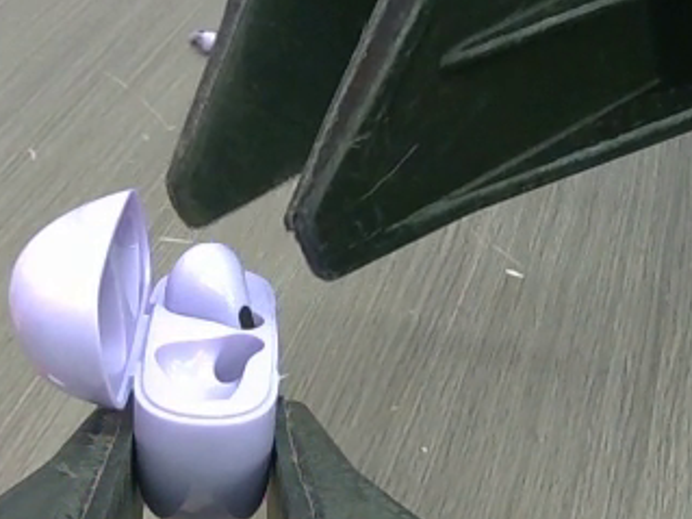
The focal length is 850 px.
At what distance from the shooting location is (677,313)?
15.37 inches

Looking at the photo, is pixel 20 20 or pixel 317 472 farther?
pixel 20 20

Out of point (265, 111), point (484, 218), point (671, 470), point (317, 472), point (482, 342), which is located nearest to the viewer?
point (317, 472)

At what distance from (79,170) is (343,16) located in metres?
0.355

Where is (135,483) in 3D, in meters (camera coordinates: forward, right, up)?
(0.118, -0.030, -0.032)

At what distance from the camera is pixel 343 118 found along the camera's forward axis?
0.417ft

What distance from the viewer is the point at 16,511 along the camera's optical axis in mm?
86

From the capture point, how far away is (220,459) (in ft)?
0.362

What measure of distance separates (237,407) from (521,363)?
0.904 feet

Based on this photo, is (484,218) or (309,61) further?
(484,218)

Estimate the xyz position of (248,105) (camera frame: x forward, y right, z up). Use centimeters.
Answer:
(16.8, -1.9, 3.0)

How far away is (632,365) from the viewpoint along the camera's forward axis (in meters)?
0.369

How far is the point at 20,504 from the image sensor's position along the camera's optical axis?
0.288 feet

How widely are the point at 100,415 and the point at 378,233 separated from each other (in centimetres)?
5.0

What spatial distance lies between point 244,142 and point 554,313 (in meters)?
0.254

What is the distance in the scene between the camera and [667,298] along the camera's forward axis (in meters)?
0.398

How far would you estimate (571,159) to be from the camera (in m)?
0.145

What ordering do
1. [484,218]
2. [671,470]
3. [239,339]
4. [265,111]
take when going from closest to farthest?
[239,339] → [265,111] → [671,470] → [484,218]

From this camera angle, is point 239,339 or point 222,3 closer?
point 239,339

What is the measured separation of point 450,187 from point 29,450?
0.885ft

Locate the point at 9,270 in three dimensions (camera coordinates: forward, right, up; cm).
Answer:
(43.0, -17.8, -0.5)

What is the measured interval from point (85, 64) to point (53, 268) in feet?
1.721

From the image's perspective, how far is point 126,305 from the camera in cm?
12.3
